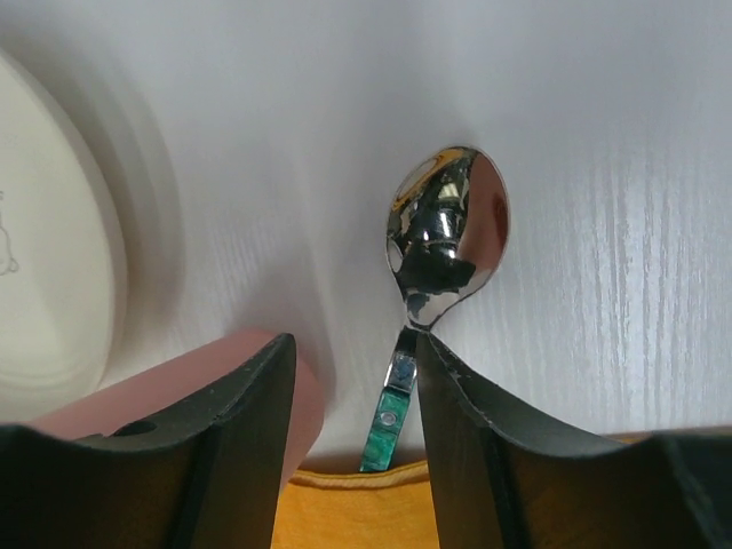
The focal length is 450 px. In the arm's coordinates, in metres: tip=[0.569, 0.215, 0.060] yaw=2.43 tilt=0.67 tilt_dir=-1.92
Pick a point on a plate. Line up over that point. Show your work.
Plate: at (62, 251)
Going straight down, the gripper lands at: (378, 308)
Error right in the picture ≈ -0.156 m
Error up in the picture ≈ 0.015 m
Picture right, in the arm's axes = (cos(yaw), sin(yaw)) = (cos(2.43), sin(2.43)) = (-0.757, 0.653)
Picture up, in the arm's axes = (-sin(yaw), cos(yaw)) = (-0.653, -0.757)
Move = error right × picture right + error up × picture up = -0.156 × (-0.757, 0.653) + 0.015 × (-0.653, -0.757) = (0.108, -0.113) m
New position = tip + move = (0.569, 0.215) + (0.108, -0.113) = (0.677, 0.102) m
Distance to move = √(0.108² + (-0.113)²) = 0.156 m
Already lined up (within 0.02 m)? 0.156 ≥ 0.02, so no
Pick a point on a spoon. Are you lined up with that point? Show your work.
Spoon: at (448, 216)
Going straight down, the gripper lands at: (378, 308)
Error right in the picture ≈ 0.029 m
Error up in the picture ≈ 0.040 m
Picture right, in the arm's axes = (cos(yaw), sin(yaw)) = (cos(2.43), sin(2.43)) = (-0.757, 0.653)
Picture up, in the arm's axes = (-sin(yaw), cos(yaw)) = (-0.653, -0.757)
Move = error right × picture right + error up × picture up = 0.029 × (-0.757, 0.653) + 0.040 × (-0.653, -0.757) = (-0.048, -0.011) m
New position = tip + move = (0.569, 0.215) + (-0.048, -0.011) = (0.521, 0.204) m
Distance to move = √((-0.048)² + (-0.011)²) = 0.049 m
Lined up (within 0.02 m)? 0.049 ≥ 0.02, so no
